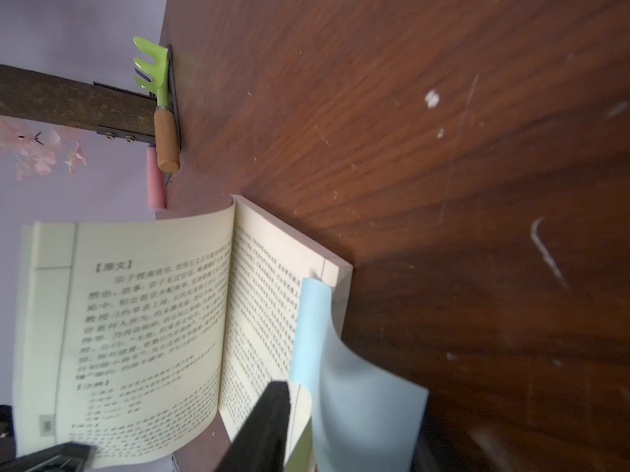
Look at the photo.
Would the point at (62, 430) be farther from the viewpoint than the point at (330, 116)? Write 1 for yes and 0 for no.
1
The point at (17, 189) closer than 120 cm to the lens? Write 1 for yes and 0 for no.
1
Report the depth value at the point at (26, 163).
50.2 cm
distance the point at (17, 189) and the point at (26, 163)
4.8 cm
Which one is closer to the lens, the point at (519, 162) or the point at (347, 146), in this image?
the point at (519, 162)
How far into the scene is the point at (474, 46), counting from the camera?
7.1 cm
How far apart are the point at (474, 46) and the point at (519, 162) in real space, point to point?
3.3 cm
